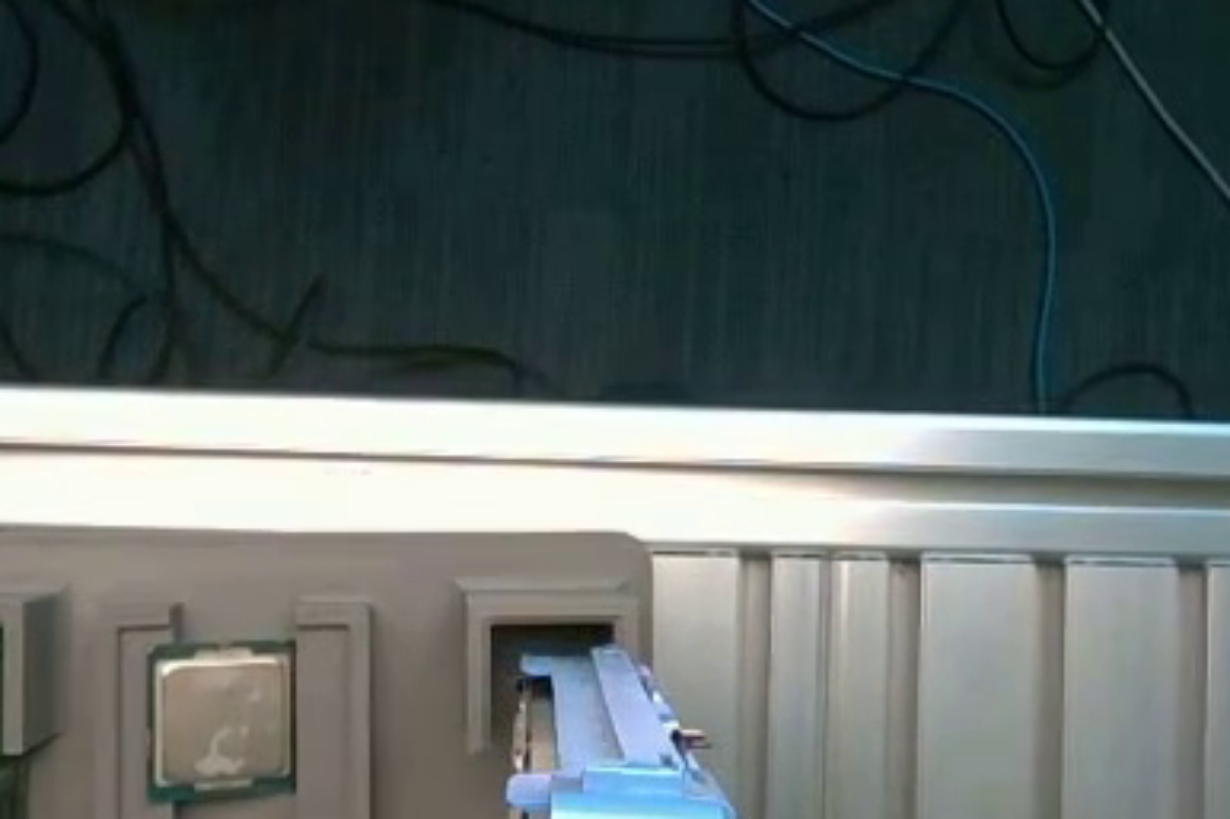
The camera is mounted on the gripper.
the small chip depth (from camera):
30.2 cm
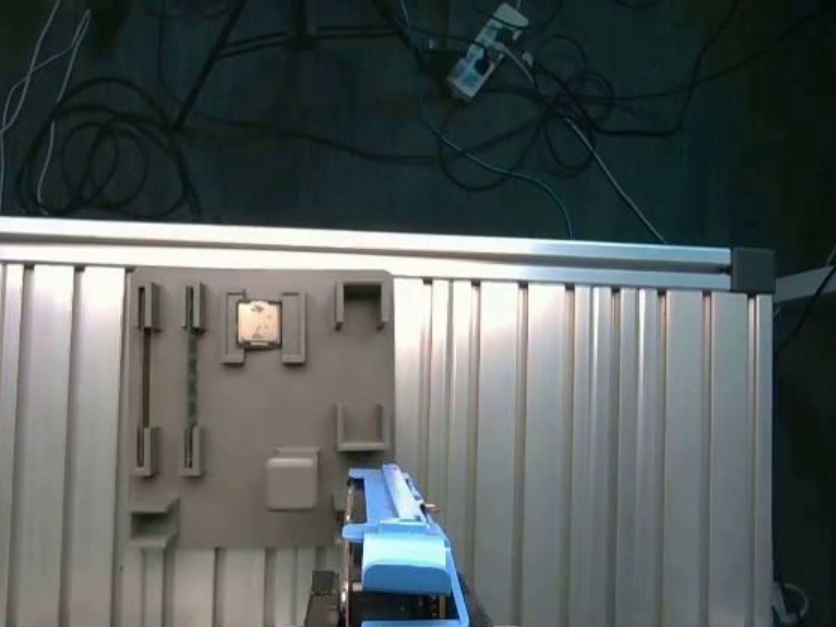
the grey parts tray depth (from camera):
46.0 cm
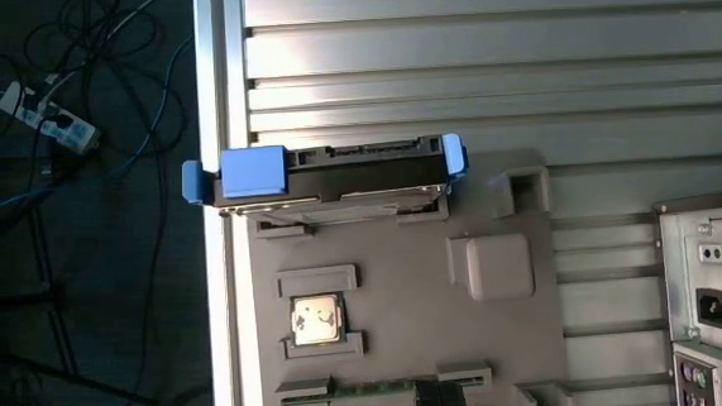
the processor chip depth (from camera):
34.4 cm
